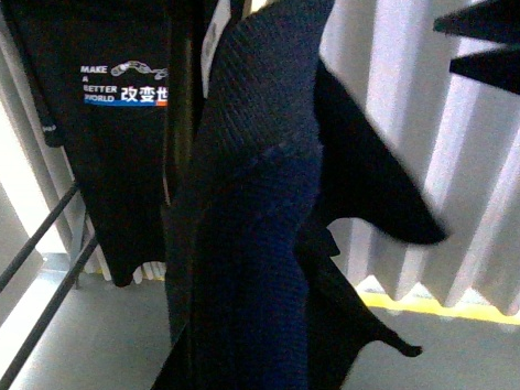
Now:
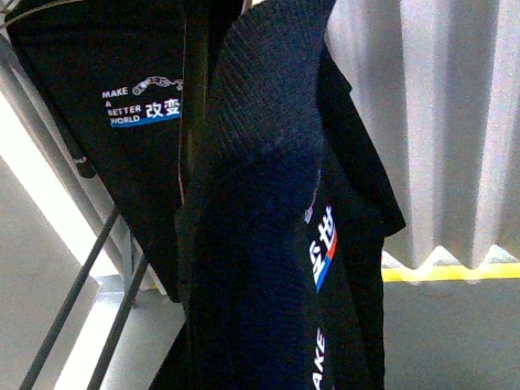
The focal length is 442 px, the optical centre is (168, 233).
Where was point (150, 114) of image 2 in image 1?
[124, 97]
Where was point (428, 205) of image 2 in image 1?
[367, 235]
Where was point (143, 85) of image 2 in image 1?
[123, 67]
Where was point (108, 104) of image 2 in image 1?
[85, 79]
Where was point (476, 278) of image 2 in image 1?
[397, 309]
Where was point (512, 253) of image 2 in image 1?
[431, 293]
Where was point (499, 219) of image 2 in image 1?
[426, 258]
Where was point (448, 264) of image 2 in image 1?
[376, 292]
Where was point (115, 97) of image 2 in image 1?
[93, 73]
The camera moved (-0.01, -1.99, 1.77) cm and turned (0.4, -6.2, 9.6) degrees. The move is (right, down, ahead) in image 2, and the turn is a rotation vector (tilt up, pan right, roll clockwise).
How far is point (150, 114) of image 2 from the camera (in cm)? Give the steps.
Same point in image 1: (124, 97)
Lens distortion: small
With the camera's turn undone = (124, 97) rotated by (-0.4, 6.2, -9.6) degrees = (150, 107)
Shift in y = 107 - 114 = -7 px, too small to triangulate
Depth ≈ 84.6 cm
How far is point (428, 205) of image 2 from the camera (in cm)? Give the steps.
Same point in image 1: (367, 235)
Lens distortion: small
With the camera's turn undone = (367, 235) rotated by (-0.4, 6.2, -9.6) degrees = (425, 199)
Shift in y = 199 - 205 = -6 px, too small to triangulate
Depth ≈ 126.6 cm
